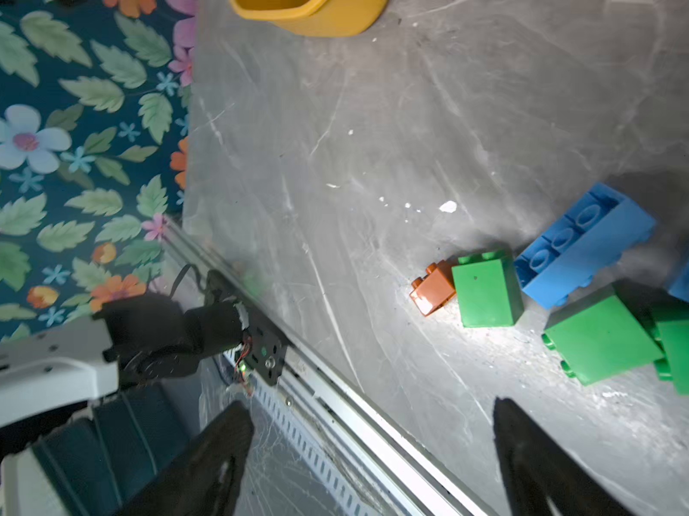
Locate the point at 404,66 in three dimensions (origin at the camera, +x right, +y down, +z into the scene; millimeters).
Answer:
(50, -146, 226)

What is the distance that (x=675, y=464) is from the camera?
0.478ft

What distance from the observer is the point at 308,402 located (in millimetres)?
353

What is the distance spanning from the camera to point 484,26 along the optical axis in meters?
0.18

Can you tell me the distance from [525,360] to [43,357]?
1.253ft

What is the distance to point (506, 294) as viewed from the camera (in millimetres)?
165

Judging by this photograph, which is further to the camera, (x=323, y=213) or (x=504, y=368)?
(x=323, y=213)

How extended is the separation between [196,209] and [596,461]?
56.4 cm

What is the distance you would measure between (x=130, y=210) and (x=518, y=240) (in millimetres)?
644

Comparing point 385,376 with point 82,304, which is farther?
point 82,304

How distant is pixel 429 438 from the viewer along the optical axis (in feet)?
0.81

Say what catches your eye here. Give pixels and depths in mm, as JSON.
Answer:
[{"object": "loose legos", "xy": [488, 290], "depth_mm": 171}]

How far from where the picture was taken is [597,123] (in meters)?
0.15

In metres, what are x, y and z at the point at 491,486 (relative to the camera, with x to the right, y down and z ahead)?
(0.112, 0.163, 0.216)

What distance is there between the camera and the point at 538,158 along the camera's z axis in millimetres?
172

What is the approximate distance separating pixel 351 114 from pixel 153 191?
487mm

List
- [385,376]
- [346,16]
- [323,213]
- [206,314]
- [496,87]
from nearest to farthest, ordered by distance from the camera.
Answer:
[496,87]
[346,16]
[385,376]
[323,213]
[206,314]

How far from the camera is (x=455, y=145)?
20.6 cm
